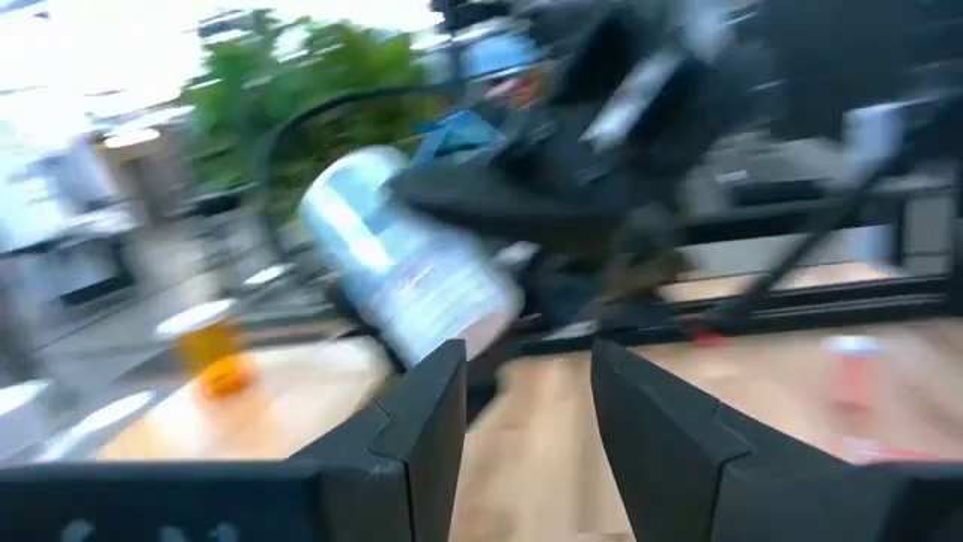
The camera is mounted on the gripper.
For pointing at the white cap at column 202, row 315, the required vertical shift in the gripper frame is down.
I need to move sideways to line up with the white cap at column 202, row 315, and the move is 23.1cm left.
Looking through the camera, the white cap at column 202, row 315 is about 37.6cm away.
